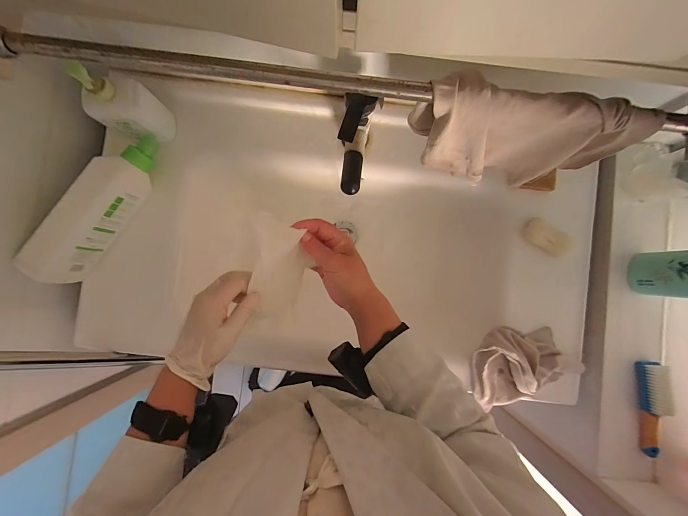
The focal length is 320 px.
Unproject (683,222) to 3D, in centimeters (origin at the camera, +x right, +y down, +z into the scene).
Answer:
(60.1, -6.3, 56.3)

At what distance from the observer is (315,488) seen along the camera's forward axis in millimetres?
247

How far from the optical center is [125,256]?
0.586 meters

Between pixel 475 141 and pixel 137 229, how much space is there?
1.927 feet

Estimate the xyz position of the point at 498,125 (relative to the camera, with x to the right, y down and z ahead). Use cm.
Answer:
(17.1, -14.7, 35.2)

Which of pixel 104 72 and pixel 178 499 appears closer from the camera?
pixel 178 499

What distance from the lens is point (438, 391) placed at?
0.347 metres

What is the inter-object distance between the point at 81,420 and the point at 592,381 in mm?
959

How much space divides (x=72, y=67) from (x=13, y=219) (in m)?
0.292

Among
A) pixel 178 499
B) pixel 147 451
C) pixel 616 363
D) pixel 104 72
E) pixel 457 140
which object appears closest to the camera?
pixel 178 499

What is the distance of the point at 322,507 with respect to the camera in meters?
0.232

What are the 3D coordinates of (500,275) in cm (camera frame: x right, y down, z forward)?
(29.4, 3.2, 59.7)

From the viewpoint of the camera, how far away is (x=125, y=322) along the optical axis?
1.937 feet

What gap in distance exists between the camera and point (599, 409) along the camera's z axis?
1.838 ft

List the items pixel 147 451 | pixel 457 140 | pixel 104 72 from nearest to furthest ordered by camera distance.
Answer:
pixel 147 451, pixel 457 140, pixel 104 72

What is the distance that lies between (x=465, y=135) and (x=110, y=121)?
51.7cm

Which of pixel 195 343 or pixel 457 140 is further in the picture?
pixel 457 140

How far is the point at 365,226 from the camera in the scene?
721 millimetres

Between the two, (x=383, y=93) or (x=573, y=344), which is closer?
(x=383, y=93)

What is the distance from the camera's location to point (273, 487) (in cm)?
24.1

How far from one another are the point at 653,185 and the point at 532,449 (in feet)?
1.871

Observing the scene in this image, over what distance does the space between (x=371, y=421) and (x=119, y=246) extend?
1.766 feet

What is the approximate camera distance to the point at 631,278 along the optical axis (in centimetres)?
57.2
